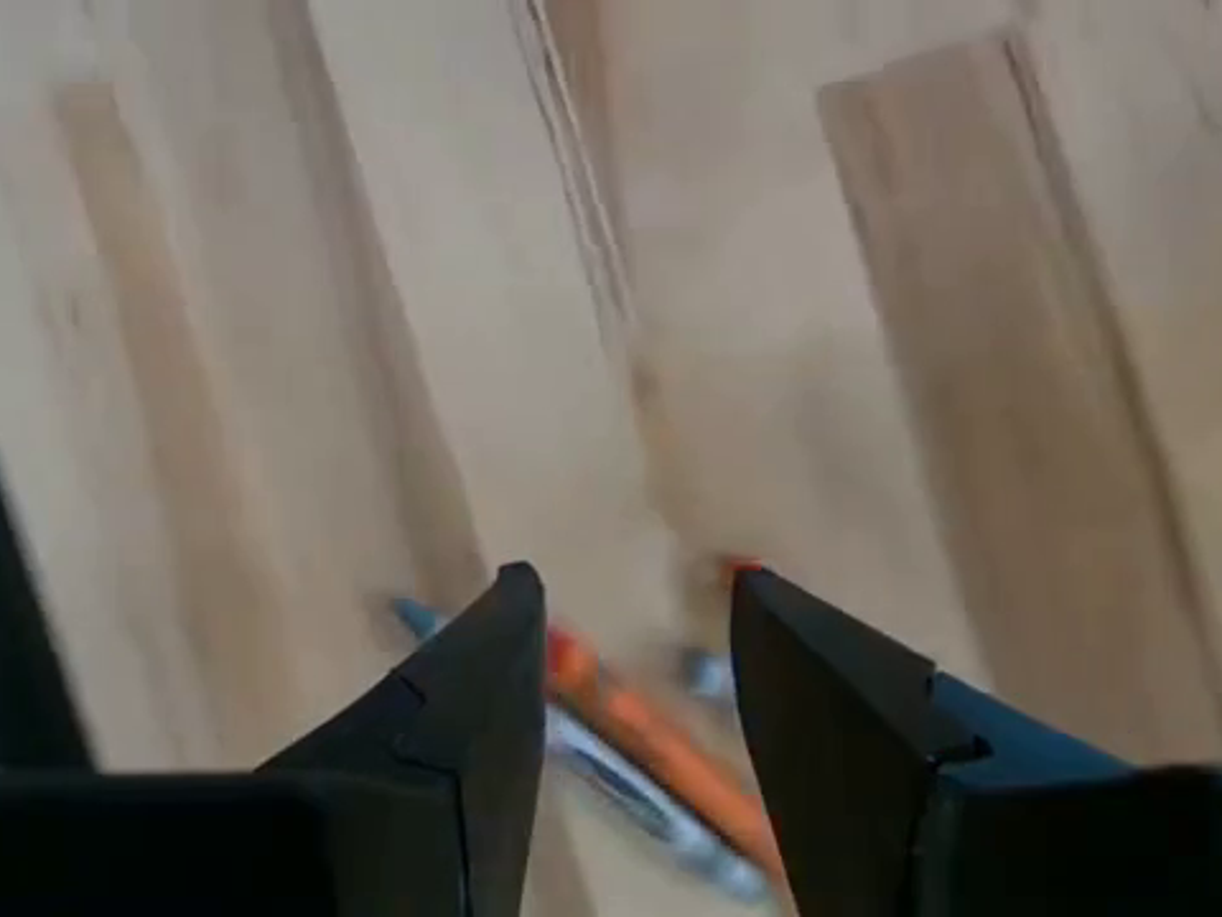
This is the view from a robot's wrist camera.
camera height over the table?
163mm
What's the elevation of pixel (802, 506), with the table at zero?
0mm
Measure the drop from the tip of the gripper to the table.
55mm
